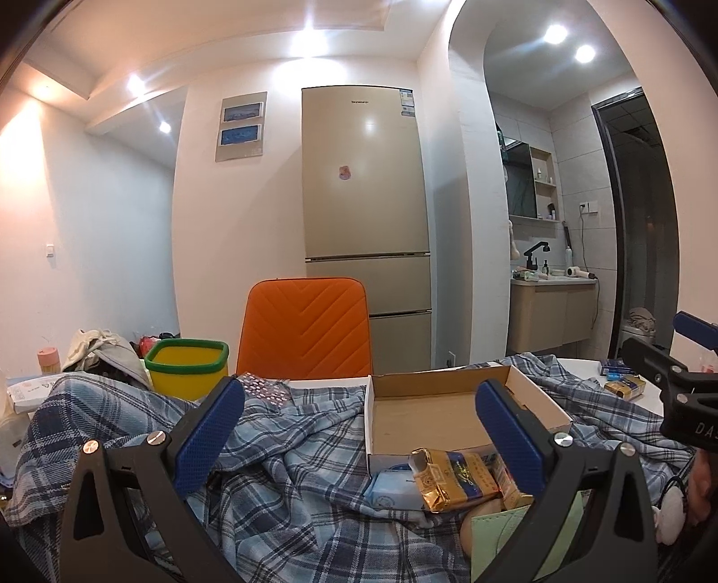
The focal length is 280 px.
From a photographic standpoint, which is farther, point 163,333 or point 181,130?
point 163,333

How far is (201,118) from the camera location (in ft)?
4.381

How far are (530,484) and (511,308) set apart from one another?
1549mm

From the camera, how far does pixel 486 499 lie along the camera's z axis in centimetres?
16.9

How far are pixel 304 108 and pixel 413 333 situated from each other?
43.01 inches

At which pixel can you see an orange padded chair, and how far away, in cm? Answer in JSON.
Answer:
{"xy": [308, 328], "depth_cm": 70.1}

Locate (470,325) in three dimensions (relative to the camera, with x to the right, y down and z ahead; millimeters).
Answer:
(557, 129, 1288)

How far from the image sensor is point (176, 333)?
2.977 metres

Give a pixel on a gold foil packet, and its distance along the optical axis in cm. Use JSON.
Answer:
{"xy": [453, 480], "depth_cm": 16.9}

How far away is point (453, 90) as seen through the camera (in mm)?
1092

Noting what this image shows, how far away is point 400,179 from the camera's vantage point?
3.492ft

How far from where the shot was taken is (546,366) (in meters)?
0.422

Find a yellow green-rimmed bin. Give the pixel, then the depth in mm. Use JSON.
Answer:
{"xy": [189, 368], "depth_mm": 328}

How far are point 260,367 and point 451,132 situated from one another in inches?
56.51

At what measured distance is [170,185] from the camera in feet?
9.176

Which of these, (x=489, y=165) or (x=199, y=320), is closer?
(x=489, y=165)

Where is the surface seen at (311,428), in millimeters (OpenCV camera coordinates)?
(-59, 164, 320)

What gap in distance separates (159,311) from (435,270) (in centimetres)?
309.8

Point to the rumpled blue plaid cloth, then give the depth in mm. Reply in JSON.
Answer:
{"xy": [287, 489], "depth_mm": 200}

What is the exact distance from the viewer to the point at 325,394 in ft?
1.392

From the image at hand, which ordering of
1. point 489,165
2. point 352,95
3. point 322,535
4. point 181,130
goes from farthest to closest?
point 181,130, point 489,165, point 352,95, point 322,535
